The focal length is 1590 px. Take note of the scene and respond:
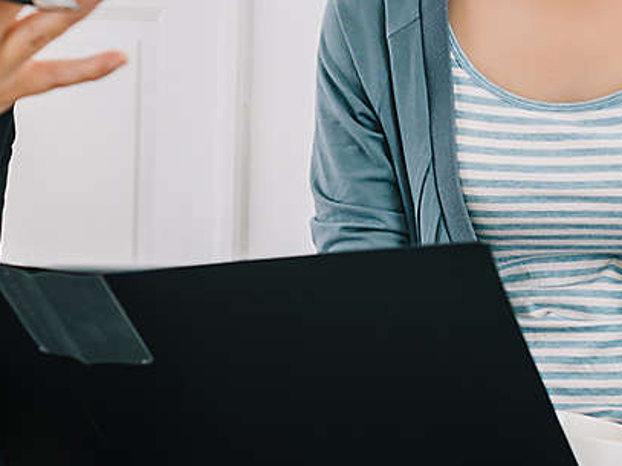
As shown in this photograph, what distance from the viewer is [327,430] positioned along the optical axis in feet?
3.02

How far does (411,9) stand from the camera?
1.39 meters

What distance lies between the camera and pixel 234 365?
866mm

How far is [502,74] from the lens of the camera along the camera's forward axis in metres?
1.37

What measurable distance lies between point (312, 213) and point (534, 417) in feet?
5.08

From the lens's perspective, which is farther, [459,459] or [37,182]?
[37,182]

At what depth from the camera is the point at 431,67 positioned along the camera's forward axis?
137 cm

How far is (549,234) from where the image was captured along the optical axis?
1.33m

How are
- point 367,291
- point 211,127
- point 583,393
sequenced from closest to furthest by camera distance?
point 367,291
point 583,393
point 211,127

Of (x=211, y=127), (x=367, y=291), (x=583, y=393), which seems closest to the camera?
(x=367, y=291)

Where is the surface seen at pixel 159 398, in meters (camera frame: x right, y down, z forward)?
(-0.08, 0.09, 0.89)

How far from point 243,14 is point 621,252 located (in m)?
1.22

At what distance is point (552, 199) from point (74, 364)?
56 cm

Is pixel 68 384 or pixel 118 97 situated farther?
pixel 118 97

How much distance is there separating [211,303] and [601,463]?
381mm

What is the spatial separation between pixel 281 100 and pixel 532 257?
1150mm

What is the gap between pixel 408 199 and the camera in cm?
140

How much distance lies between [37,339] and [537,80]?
24.6 inches

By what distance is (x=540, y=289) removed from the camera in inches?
52.2

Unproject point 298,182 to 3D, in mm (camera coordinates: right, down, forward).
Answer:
(-19, -77, 2442)

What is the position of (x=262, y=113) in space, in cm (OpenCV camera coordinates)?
(-8, -18, 246)

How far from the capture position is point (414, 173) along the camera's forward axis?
4.48 ft

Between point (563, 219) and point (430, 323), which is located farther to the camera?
point (563, 219)
